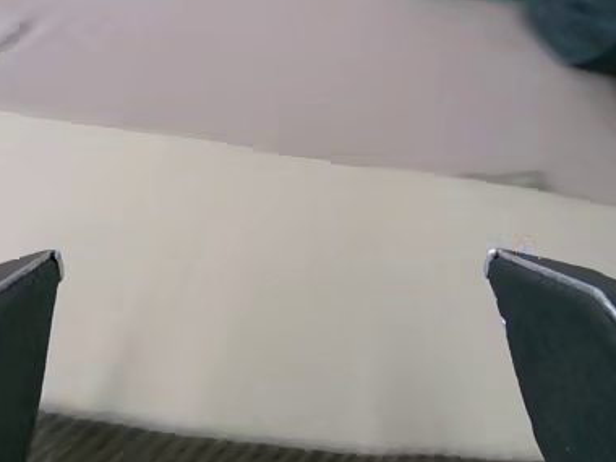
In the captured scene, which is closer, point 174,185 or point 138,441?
point 138,441

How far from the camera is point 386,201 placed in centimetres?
26.2

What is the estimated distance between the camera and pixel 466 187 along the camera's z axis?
277 millimetres

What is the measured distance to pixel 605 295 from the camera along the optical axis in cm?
8.1

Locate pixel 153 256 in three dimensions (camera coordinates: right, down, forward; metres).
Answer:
(-0.055, 0.009, 0.220)

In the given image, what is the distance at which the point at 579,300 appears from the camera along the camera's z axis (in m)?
0.08

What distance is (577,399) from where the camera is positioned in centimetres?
8.3

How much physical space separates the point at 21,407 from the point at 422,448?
0.12 meters

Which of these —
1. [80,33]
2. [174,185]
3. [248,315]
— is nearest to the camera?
[248,315]

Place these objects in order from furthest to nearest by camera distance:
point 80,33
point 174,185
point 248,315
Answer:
point 80,33, point 174,185, point 248,315

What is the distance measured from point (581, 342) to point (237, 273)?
0.484ft

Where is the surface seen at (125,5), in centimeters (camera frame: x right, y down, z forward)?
(-11.3, -14.0, 38.3)

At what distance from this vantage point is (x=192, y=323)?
0.651 ft

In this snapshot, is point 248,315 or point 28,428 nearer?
point 28,428

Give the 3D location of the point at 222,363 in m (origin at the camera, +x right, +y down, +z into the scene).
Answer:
(-0.025, 0.039, 0.187)

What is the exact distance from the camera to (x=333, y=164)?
278 mm

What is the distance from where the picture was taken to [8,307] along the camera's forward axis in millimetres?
75

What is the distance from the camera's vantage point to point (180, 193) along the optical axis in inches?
9.86

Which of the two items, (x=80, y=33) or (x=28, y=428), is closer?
(x=28, y=428)

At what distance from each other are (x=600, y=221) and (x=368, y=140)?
3.95 inches

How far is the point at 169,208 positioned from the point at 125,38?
156 millimetres

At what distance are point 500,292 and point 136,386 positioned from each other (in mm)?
110

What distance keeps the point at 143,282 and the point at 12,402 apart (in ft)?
0.45
